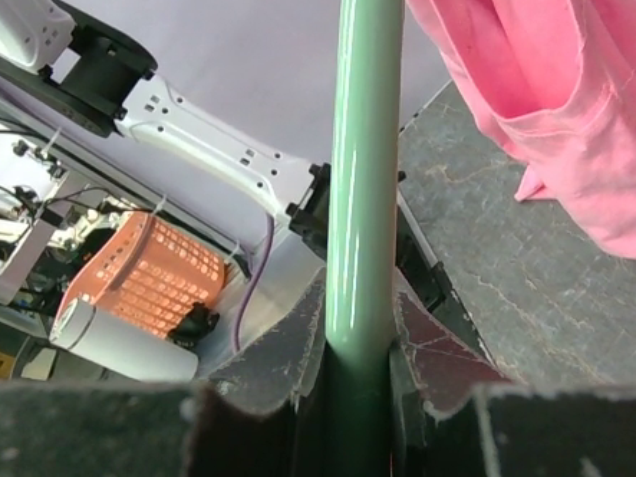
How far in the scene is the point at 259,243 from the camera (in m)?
0.971

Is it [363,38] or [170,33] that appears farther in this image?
[170,33]

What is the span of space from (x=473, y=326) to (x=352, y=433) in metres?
0.439

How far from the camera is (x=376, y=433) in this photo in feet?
0.305

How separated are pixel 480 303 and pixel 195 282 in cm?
57.1

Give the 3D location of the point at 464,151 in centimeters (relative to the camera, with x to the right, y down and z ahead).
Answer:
(17.6, -10.5, 66.0)

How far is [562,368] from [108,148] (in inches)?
26.96

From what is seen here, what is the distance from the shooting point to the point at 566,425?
3.2 centimetres

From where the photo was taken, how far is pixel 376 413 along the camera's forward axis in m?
0.093

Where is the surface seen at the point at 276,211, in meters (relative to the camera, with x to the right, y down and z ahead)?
(-0.040, -0.026, 0.553)

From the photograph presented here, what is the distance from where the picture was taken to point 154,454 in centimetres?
3.3

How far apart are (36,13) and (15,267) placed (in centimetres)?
41.6

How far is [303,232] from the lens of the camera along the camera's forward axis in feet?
1.845

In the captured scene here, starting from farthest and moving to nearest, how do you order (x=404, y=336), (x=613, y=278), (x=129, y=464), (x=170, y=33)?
(x=170, y=33)
(x=613, y=278)
(x=404, y=336)
(x=129, y=464)

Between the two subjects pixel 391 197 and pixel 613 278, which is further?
pixel 613 278

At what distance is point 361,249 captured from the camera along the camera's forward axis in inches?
3.72

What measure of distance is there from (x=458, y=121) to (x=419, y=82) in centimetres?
16.8

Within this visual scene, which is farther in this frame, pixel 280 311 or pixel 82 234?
pixel 82 234

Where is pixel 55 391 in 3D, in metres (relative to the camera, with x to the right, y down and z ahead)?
(-0.016, 0.009, 0.036)

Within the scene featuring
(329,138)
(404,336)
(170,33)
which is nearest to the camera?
(404,336)

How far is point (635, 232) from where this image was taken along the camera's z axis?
1.079 feet

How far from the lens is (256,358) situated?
8.9cm
